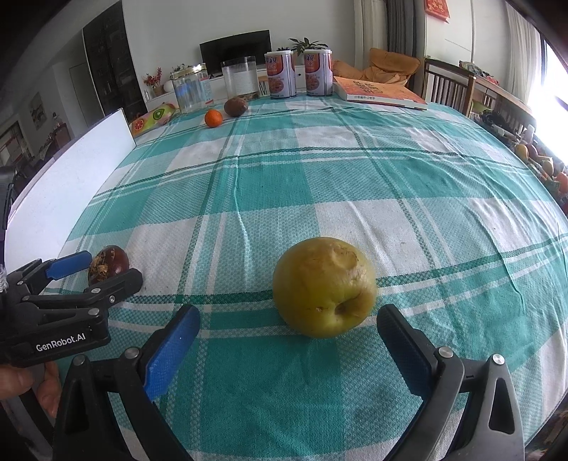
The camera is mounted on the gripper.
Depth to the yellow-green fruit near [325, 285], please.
Approximately 8.6 cm.

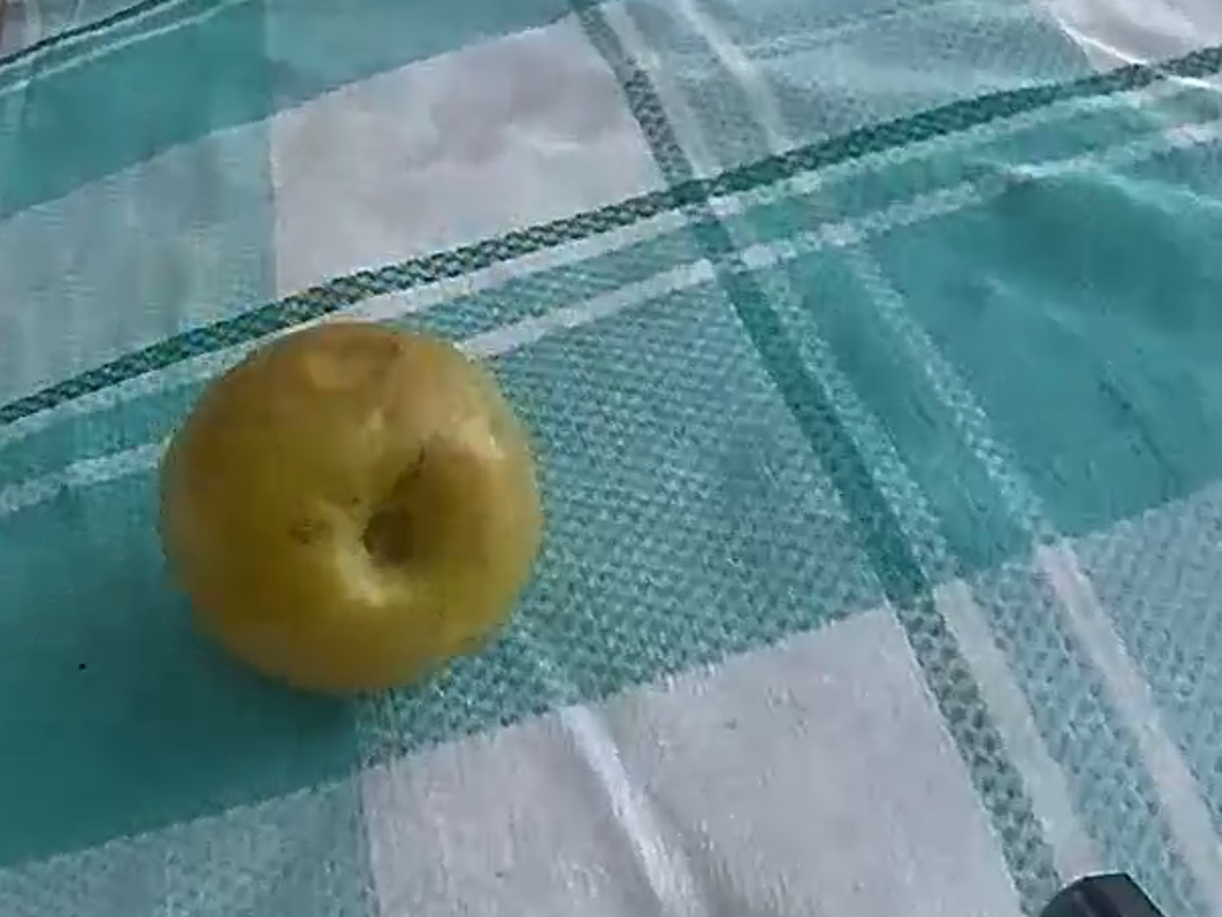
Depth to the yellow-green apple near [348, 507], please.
Approximately 14.7 cm.

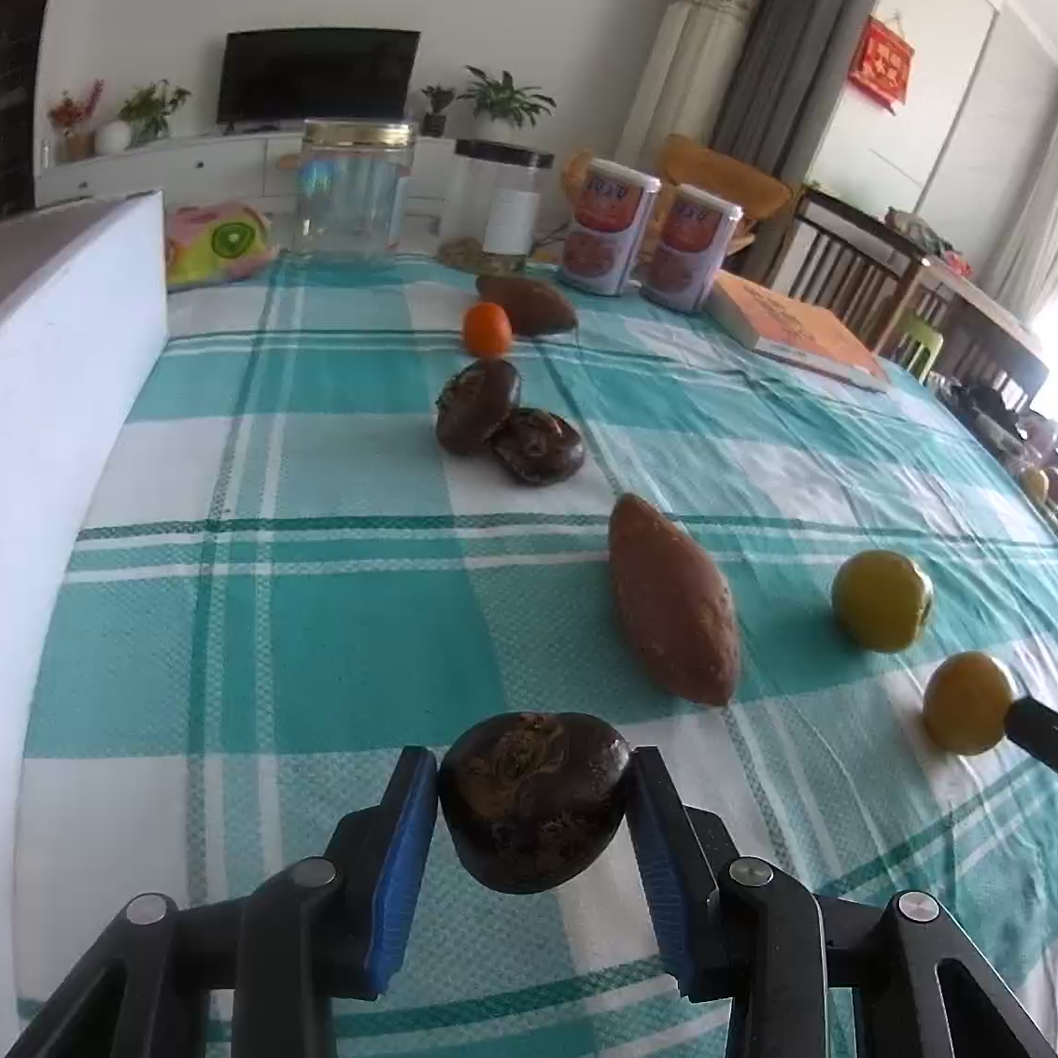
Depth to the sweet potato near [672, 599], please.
Approximately 18.6 cm.

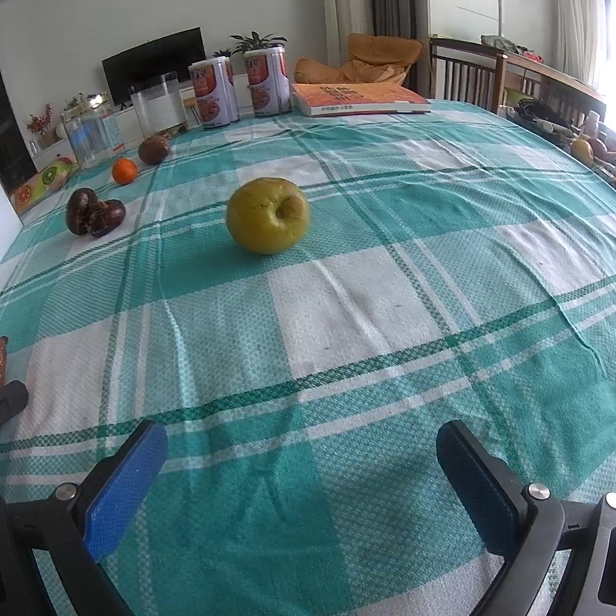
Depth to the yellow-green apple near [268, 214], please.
Approximately 16.7 cm.

